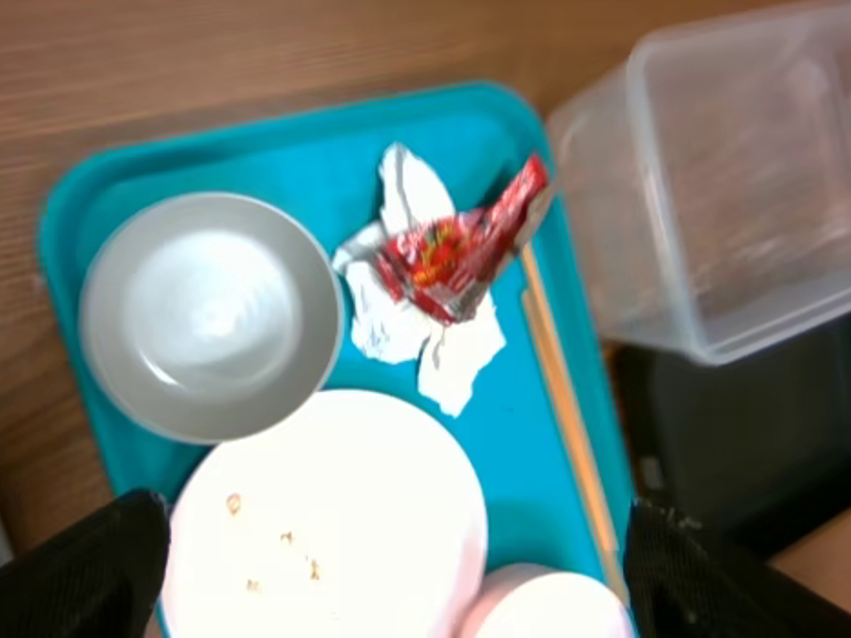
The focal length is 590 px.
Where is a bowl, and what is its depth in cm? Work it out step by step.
Location: (212, 307)
Opposite edges: (94, 374), (325, 259)
Size in the image = sqrt((325 - 94)**2 + (374 - 259)**2) = 258 px
Real size ~ 12.2 cm
Depth = focal length * real size / size in the image = 590 * 12.2 / 258 = 27.9 cm
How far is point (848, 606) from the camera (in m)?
0.52
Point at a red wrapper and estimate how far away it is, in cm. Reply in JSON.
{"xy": [440, 263], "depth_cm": 33.7}
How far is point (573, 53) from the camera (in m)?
0.41
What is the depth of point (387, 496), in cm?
35.3
